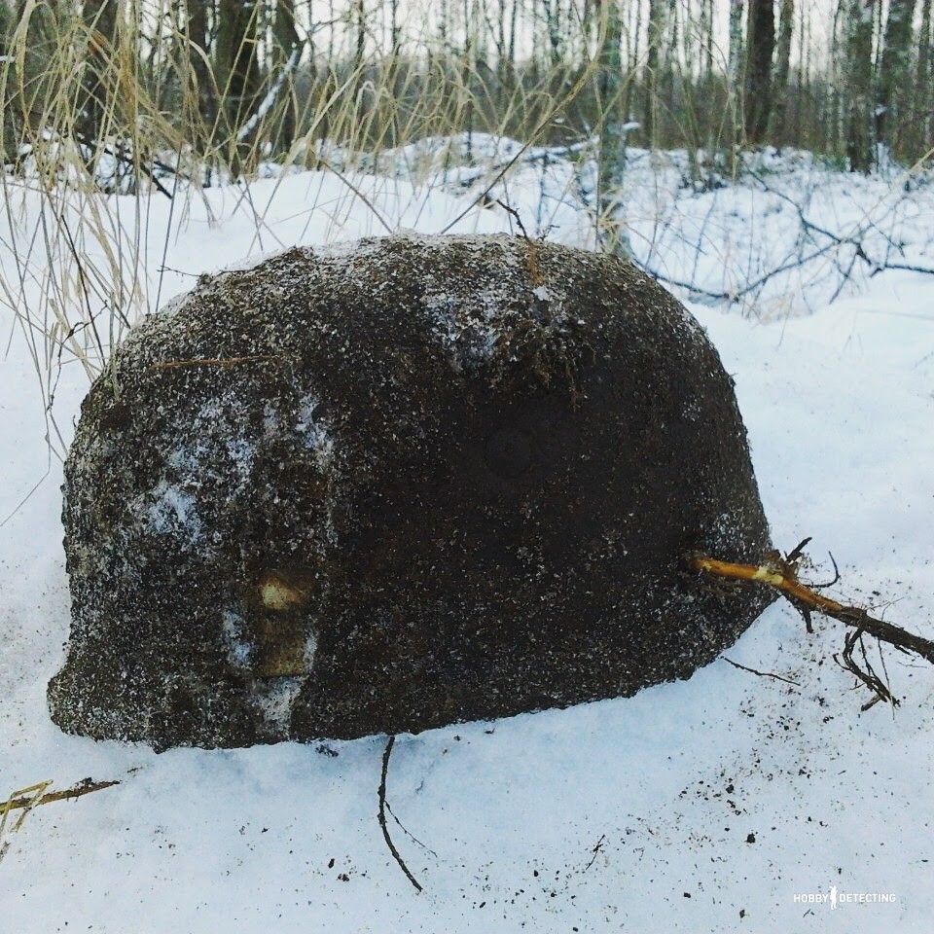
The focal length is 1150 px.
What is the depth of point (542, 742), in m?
0.457
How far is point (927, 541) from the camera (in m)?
0.571
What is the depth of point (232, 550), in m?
0.434
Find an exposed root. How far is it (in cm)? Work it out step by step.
Pixel: (383, 815)
Opposite edges: (387, 739), (418, 891)
Size in pixels = √((418 − 387)² + (891 − 739)²) = 155 px
True size ≈ 5.8 cm
Depth = focal length × true size ÷ size in pixels = 1150 × 5.8 ÷ 155 = 43.0 cm
